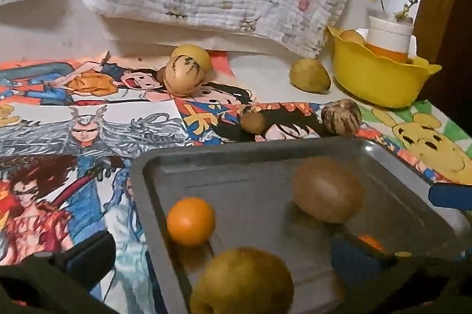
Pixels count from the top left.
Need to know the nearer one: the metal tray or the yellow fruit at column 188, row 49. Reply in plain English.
The nearer to the camera, of the metal tray and the yellow fruit at column 188, row 49, is the metal tray.
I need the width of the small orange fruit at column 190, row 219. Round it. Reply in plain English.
Measured across, the small orange fruit at column 190, row 219 comes to 3 cm.
